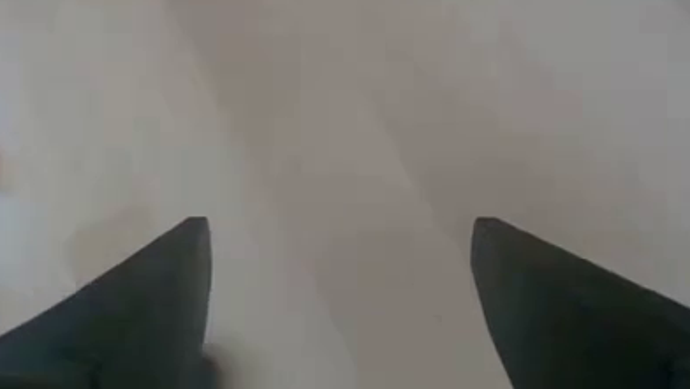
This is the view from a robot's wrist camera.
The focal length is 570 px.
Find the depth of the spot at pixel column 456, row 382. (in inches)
7.5
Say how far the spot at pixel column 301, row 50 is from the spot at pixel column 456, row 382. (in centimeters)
12.5
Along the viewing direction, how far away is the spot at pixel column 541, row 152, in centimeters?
18.2
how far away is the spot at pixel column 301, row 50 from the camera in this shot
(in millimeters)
206
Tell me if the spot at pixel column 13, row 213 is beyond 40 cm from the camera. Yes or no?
No.
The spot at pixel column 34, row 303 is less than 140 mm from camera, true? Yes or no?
No.
